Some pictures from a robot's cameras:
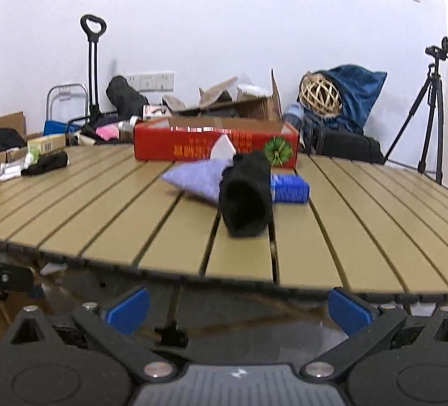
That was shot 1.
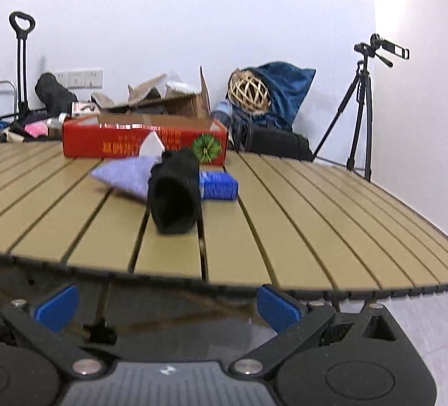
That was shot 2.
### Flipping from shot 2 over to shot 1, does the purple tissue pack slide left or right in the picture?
right

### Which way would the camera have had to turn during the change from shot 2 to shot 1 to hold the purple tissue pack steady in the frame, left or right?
right

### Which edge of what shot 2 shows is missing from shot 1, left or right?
right

